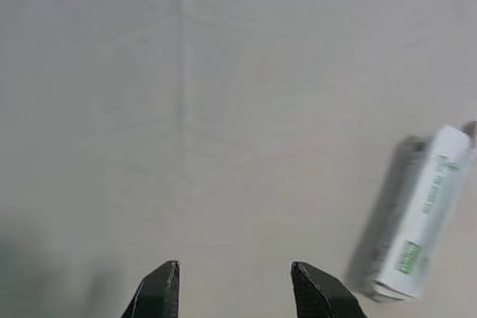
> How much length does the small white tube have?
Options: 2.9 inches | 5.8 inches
5.8 inches
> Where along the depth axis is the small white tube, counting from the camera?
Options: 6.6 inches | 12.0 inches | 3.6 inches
12.0 inches
